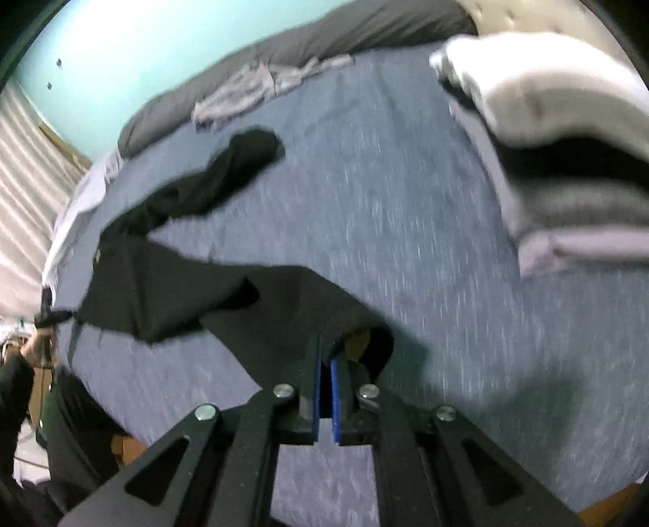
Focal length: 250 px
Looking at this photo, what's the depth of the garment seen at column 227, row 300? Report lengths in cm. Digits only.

22.9

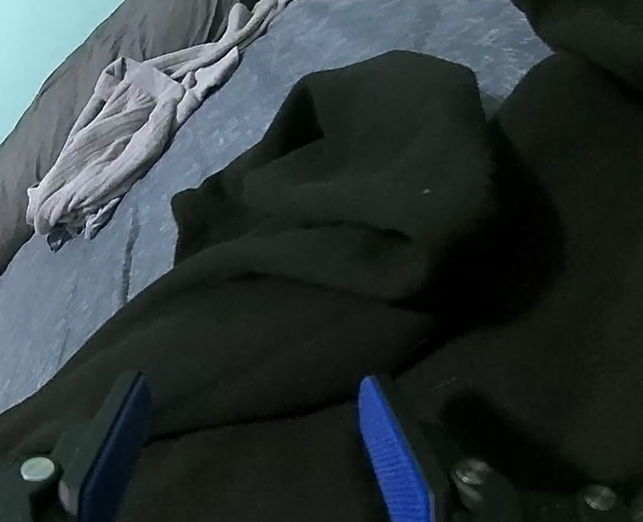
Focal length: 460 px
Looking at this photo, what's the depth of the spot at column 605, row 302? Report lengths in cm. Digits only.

13.5

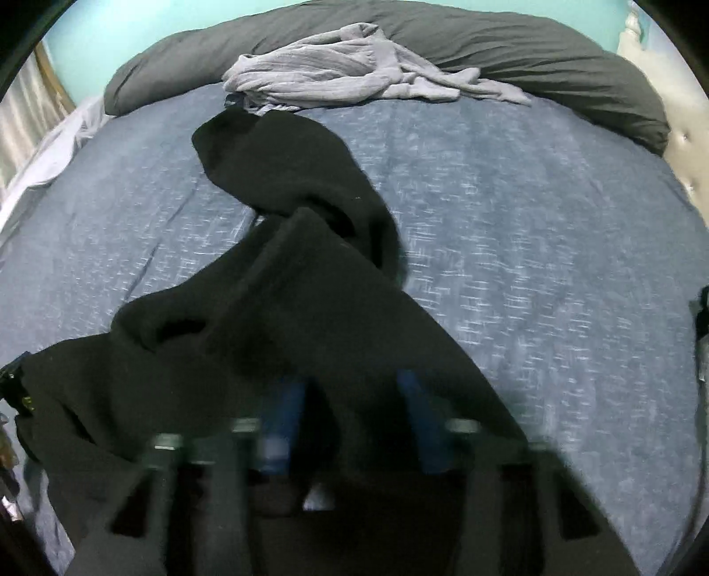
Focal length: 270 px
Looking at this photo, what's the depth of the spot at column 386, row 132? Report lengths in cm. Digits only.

31.4

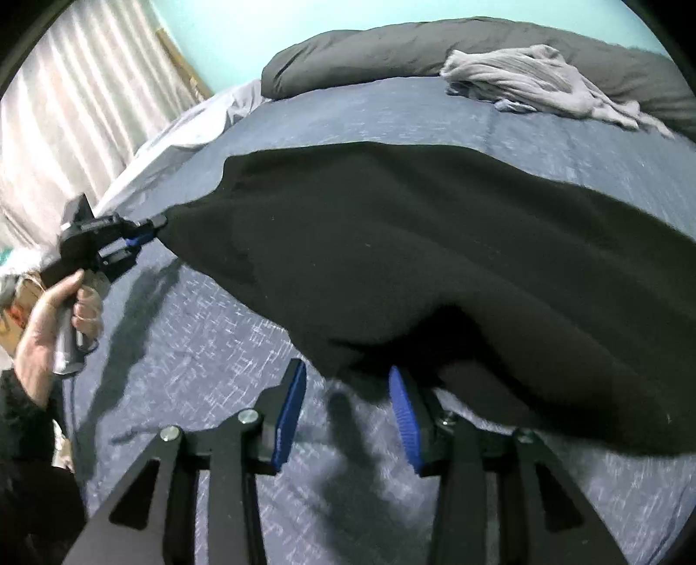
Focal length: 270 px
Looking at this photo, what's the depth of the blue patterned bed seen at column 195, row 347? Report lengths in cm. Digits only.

21.4

